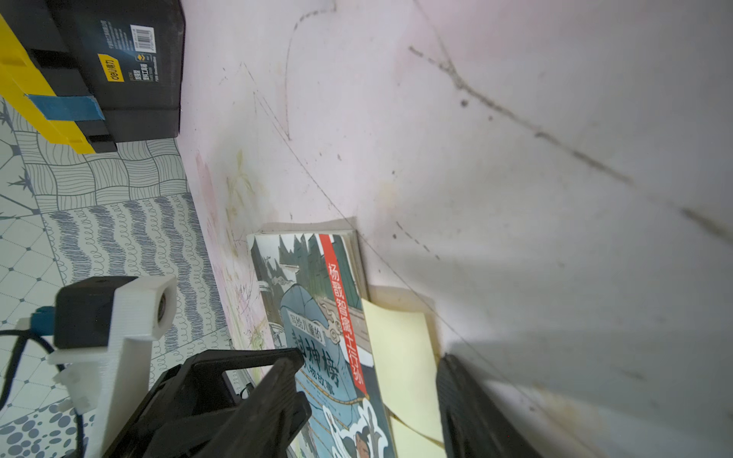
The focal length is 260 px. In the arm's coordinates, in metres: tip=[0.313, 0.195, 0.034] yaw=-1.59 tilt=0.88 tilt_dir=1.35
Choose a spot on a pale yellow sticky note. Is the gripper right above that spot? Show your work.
Pale yellow sticky note: at (406, 368)
Spot straight below the gripper: (407, 340)
Offset right in the image: about -0.001 m
Offset up in the image: about -0.015 m
Image right, in the arm's axes = (cos(yaw), sin(yaw)) = (cos(-1.59), sin(-1.59)) = (-0.019, -1.000)
Image up, in the arm's axes = (-sin(yaw), cos(yaw)) = (1.000, -0.019)
Move = offset right * image right + offset up * image up = -0.001 * (-0.019, -1.000) + (-0.015) * (1.000, -0.019) = (-0.015, 0.001) m
Goal = tip + move = (0.313, 0.195) + (-0.015, 0.001) = (0.298, 0.196) m
Length of the move = sqrt((-0.015)^2 + 0.001^2) = 0.015 m
Lined up (within 0.02 m)? 0.015 < 0.02, so yes
